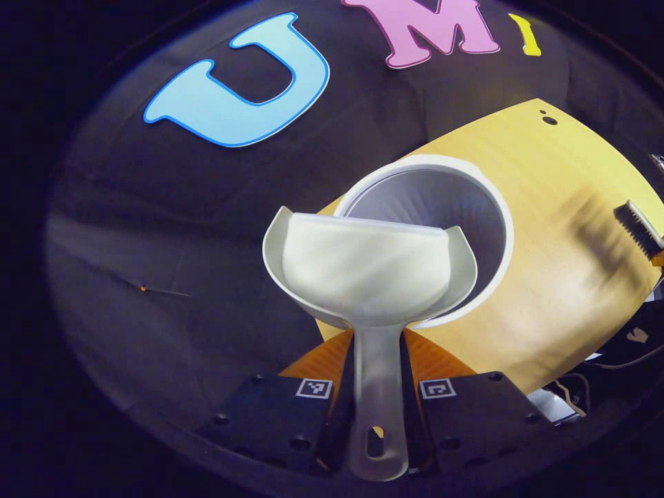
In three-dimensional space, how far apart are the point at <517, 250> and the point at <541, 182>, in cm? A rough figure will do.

Approx. 22 cm

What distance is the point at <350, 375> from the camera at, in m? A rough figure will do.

Approx. 0.09 m

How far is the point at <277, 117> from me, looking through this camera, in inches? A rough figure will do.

Approx. 12 in

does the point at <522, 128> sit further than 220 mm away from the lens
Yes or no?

Yes

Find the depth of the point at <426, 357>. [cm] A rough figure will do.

Approx. 9 cm

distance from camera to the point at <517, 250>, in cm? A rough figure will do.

Approx. 34 cm

